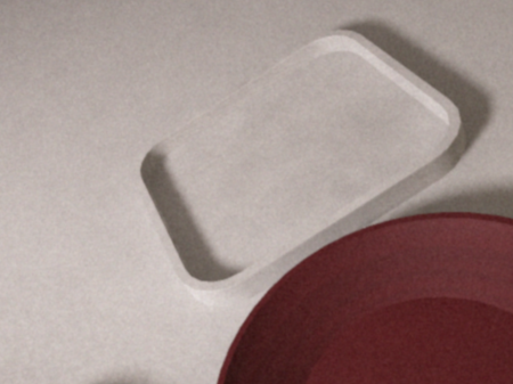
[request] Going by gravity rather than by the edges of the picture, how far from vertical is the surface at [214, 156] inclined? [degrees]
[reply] 90°
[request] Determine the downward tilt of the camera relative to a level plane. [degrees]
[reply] 41°
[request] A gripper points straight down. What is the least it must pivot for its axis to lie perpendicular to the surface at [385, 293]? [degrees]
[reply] 32°
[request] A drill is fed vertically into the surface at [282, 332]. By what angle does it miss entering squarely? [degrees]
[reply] 36°
